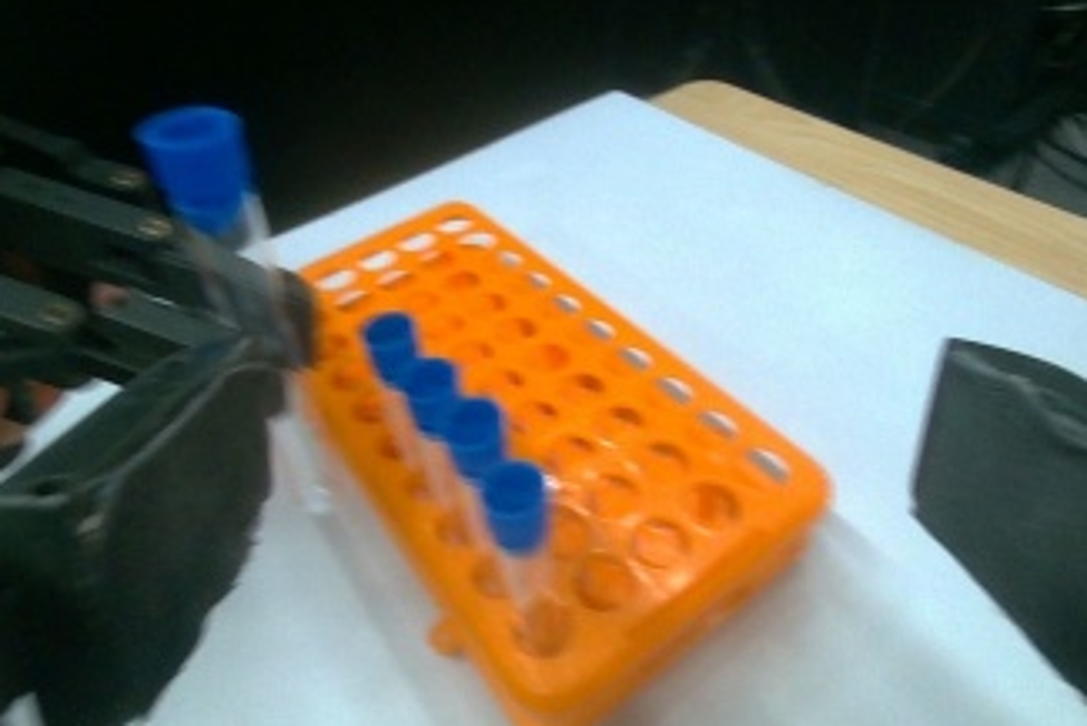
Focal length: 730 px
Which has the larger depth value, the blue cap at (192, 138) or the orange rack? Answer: the orange rack
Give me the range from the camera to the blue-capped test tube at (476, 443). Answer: roughly 6.7 inches
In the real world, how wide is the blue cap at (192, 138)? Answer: roughly 0.7 inches
